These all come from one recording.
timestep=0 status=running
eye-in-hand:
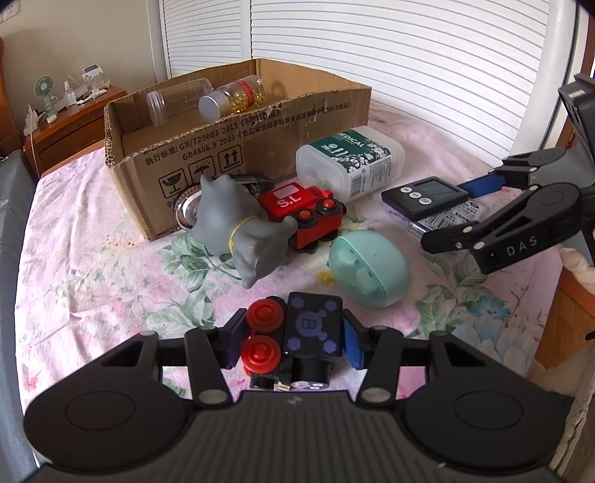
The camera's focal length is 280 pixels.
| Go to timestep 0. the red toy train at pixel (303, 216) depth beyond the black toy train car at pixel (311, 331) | 5 centimetres. |
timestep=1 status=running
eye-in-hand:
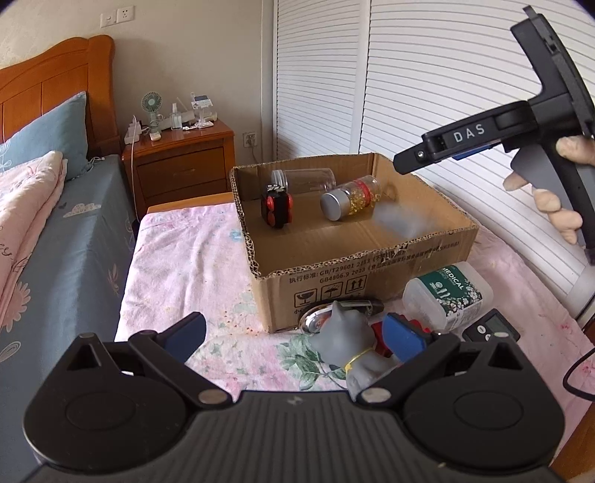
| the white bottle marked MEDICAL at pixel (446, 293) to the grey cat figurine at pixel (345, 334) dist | 12 centimetres. |
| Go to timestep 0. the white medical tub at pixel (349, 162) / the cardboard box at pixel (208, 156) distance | 11 centimetres. |
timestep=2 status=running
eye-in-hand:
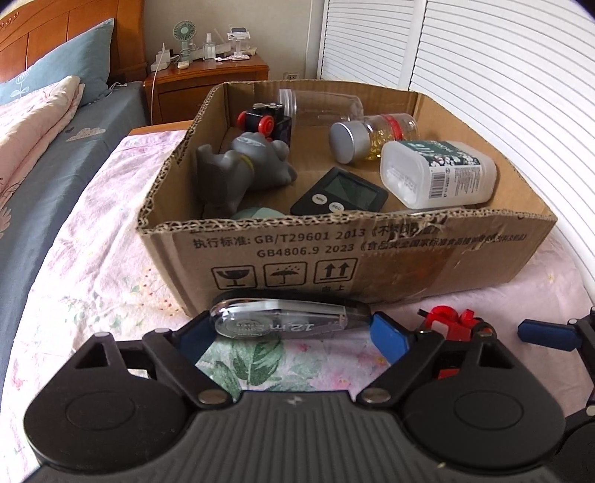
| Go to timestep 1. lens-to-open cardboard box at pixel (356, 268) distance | 23 centimetres. |
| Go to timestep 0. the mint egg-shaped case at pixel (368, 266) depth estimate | 17 centimetres. |
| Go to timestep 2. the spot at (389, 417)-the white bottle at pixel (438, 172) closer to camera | The spot at (389, 417). |
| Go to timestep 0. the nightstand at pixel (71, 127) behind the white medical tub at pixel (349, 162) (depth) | 49 centimetres. |
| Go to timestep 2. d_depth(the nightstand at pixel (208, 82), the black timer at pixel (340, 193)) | 64 centimetres. |
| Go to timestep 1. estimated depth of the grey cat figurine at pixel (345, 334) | 20 centimetres. |
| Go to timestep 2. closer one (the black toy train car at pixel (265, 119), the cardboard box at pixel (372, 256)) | The cardboard box. |
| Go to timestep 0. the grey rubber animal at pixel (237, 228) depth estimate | 16 centimetres. |
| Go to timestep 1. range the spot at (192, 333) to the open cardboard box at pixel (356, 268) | 15 centimetres. |
